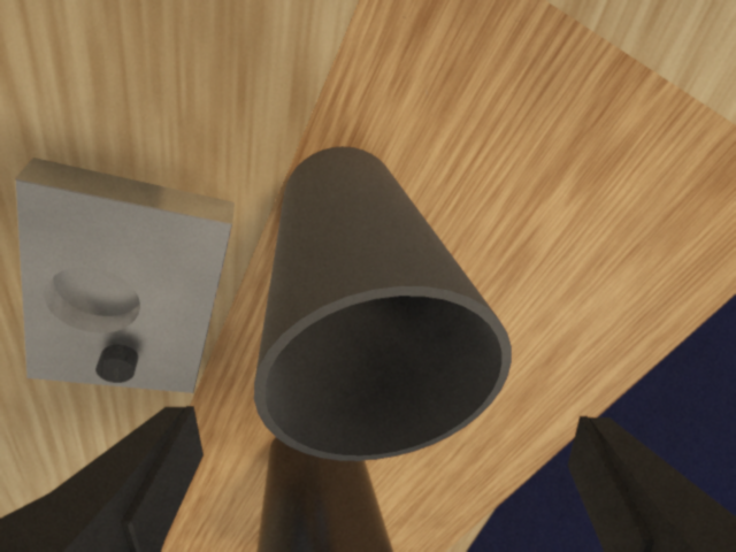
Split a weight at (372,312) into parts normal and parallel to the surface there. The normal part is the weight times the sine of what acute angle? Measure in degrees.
6
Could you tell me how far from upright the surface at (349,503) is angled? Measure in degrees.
7
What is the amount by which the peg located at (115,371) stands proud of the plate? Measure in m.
0.01
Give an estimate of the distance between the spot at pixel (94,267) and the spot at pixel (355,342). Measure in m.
0.12
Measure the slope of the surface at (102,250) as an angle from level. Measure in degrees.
0
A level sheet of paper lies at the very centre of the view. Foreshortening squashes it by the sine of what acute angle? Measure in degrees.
51
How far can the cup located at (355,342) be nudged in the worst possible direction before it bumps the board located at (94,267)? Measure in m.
0.02
